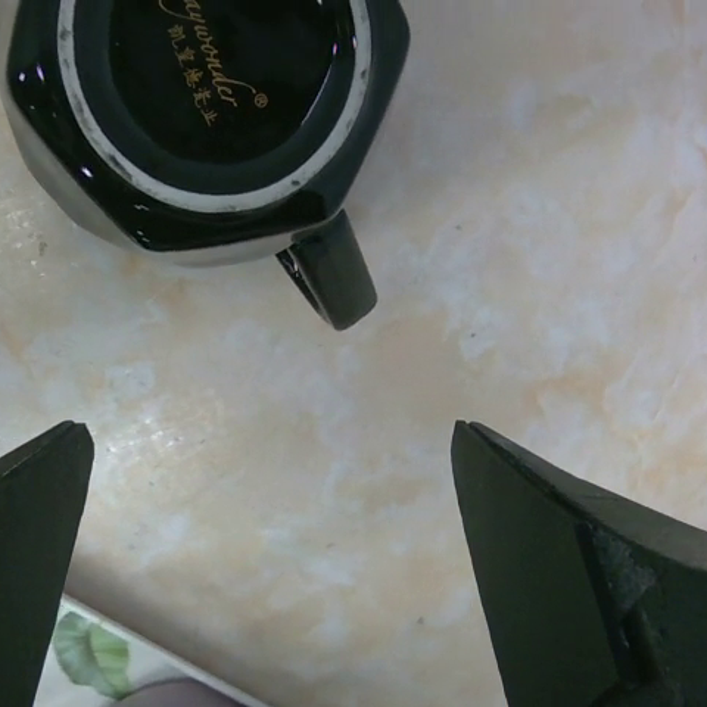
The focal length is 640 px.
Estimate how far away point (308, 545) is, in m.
0.262
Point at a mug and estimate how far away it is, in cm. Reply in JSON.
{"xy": [195, 106], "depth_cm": 9.9}
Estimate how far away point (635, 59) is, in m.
0.220
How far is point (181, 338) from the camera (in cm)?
22.4
